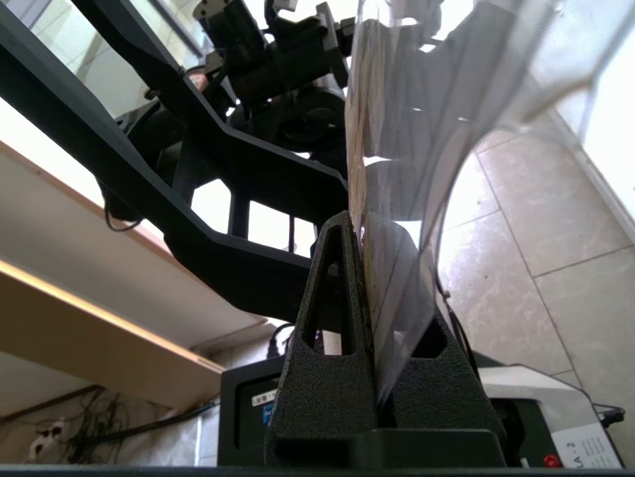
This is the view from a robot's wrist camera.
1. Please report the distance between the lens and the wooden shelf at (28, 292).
44.1 in.
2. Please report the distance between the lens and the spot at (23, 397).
78.7 in.
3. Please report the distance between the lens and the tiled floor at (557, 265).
52.1 in.
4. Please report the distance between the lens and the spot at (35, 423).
83.9 in.
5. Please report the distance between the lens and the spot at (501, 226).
58.8 in.
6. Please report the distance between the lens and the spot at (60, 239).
46.1 in.
